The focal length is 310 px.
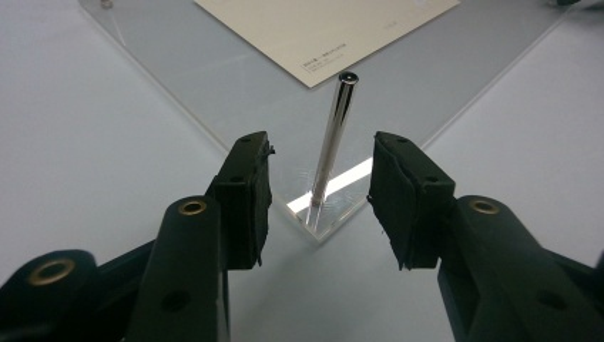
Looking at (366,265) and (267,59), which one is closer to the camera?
(366,265)

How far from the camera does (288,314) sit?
0.369 feet

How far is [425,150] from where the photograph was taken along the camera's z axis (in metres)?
0.166

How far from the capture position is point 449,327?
11.4 centimetres

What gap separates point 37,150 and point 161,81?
7.1cm

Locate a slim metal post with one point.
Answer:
[328,146]

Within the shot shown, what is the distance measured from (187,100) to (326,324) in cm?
13.6

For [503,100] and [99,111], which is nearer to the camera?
[99,111]

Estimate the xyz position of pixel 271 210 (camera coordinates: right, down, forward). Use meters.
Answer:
(-0.014, 0.017, 0.138)

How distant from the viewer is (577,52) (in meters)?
0.241

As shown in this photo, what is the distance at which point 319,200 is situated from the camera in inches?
5.61

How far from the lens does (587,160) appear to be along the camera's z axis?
0.172 meters

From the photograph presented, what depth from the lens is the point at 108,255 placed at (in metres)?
0.120

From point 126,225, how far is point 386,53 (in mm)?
193

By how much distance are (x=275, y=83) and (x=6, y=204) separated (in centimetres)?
14.2

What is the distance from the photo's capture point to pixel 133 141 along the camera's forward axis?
0.154 meters

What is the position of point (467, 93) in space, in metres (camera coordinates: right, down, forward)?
(0.107, -0.050, 0.199)
